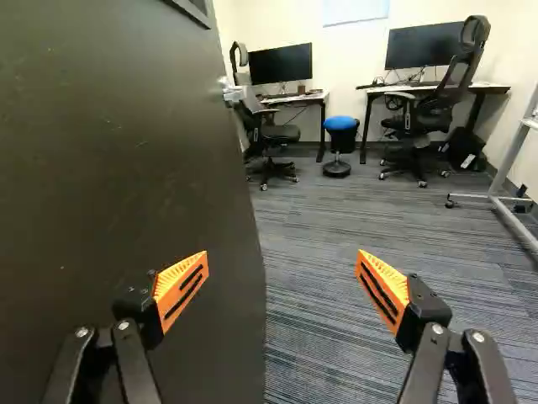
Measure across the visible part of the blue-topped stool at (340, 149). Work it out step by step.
Actual span ~ 61.8 cm
Edges: (340, 177), (341, 115)
Apparent span = sqrt((341 - 340)**2 + (177 - 115)**2) = 62 px
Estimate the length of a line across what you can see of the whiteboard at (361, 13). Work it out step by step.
Actual span ~ 69.1 cm
Edges: (323, 13), (387, 13)
Apparent span = 387 - 323 = 64 px
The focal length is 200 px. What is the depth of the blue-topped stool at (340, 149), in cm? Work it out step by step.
Distance = focal length * actual span / apparent span = 200 * 61.8 / 62 = 199.4 cm
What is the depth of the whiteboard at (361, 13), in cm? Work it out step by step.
Distance = focal length * actual span / apparent span = 200 * 69.1 / 64 = 215.9 cm
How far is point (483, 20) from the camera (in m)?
1.291
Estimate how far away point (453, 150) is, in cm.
222.4
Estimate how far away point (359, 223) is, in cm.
155.1
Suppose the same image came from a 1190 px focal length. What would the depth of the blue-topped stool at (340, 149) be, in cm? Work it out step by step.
Distance = focal length * actual span / apparent span = 1190 * 61.8 / 62 = 1186.2 cm
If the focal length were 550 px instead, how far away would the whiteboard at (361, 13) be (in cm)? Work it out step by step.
Distance = focal length * actual span / apparent span = 550 * 69.1 / 64 = 593.8 cm
